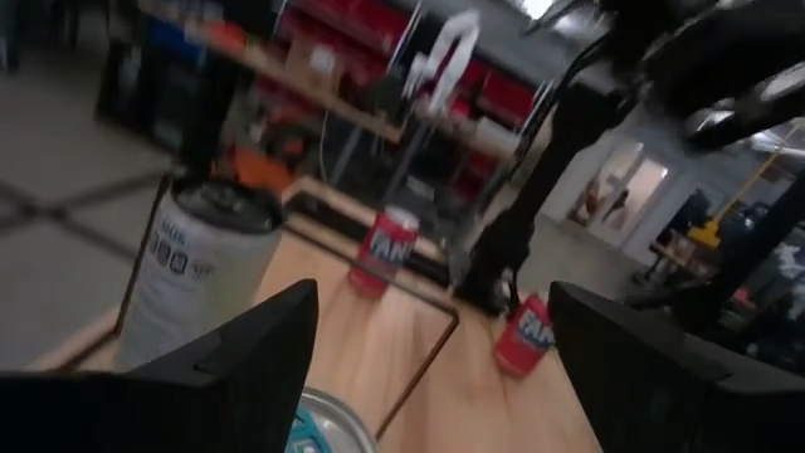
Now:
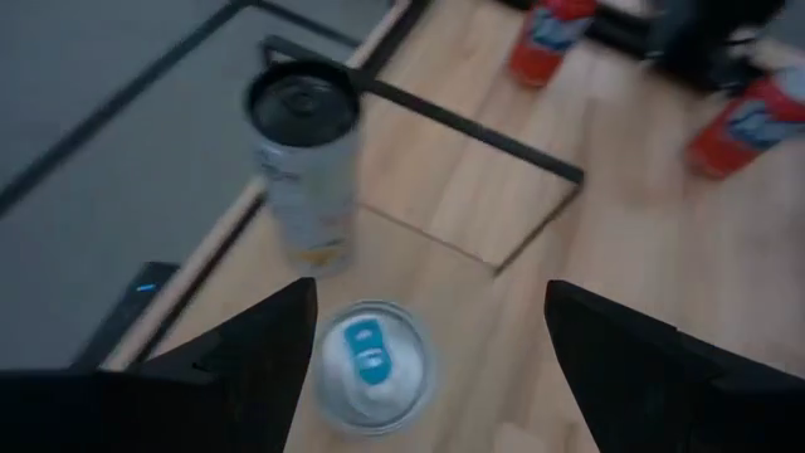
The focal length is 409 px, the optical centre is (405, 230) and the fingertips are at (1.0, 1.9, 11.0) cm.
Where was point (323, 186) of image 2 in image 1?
[228, 287]
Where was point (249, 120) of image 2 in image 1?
[171, 199]
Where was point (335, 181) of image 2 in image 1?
[241, 283]
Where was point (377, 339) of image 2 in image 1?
[312, 429]
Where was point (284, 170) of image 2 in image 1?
[195, 257]
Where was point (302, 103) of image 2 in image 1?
[227, 203]
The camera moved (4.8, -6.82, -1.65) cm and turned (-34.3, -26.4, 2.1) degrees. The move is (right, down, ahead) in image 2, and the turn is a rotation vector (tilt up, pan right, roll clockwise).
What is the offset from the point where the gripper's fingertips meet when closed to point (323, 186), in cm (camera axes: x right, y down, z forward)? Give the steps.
In image 1: (228, 287)
Lens distortion: small
Corrected for the turn = (228, 287) rotated by (34.3, 26.4, -2.1) degrees = (422, 32)
Parallax in y = 32 − 186 = -154 px
Pixels from centre = 32 − 230 = -198 px
Depth = (focal length × move down − pixels from centre × move ahead) ÷ parallax = (409 × (-6.82) − (-198) × (-1.65)) ÷ (-154) = (-2789.38 − 326.7) ÷ (-154) = -3116.08 ÷ (-154) = 20.2 cm
Right of the camera = (x − centre x) × depth ÷ focal length = (323 − 405) × 20.2 ÷ 409 = -4.0 cm
Down from the camera = (y − centre y) × depth ÷ focal length = (186 − 230) × 20.2 ÷ 409 = -2.2 cm
Offset = (right, down, depth) − fingertips = (-4.0, -2.2, 20.2) − (1.0, 1.9, 11.0) = (-5.0, -4.1, 9.2) cm
Is that point where the fingertips would close? no
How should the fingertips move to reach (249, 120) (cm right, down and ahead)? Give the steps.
In image 1: (171, 199)
Lens distortion: small
Corrected for the turn = (171, 199) rotated by (34.3, 26.4, -2.1) degrees = (353, -64)
Parallax in y = -64 − 120 = -184 px
Pixels from centre = -64 − 230 = -294 px
Depth = (focal length × move down − pixels from centre × move ahead) ÷ parallax = (409 × (-6.82) − (-294) × (-1.65)) ÷ (-184) = (-2789.38 − 485.1) ÷ (-184) = -3274.48 ÷ (-184) = 17.8 cm
Right of the camera = (x − centre x) × depth ÷ focal length = (249 − 405) × 17.8 ÷ 409 = -6.8 cm
Down from the camera = (y − centre y) × depth ÷ focal length = (120 − 230) × 17.8 ÷ 409 = -4.8 cm
Offset = (right, down, depth) − fingertips = (-6.8, -4.8, 17.8) − (1.0, 1.9, 11.0) = (-7.8, -6.7, 6.8) cm
Is that point where the fingertips would close? no
